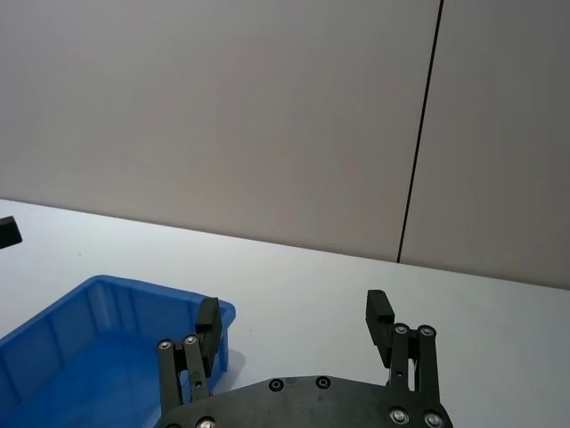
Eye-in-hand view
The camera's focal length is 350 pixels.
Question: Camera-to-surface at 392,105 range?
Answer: 48 cm

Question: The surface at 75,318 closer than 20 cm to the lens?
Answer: no

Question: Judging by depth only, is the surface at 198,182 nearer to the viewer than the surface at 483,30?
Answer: no

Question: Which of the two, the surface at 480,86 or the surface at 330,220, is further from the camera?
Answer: the surface at 330,220

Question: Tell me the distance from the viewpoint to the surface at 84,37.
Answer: 57 cm

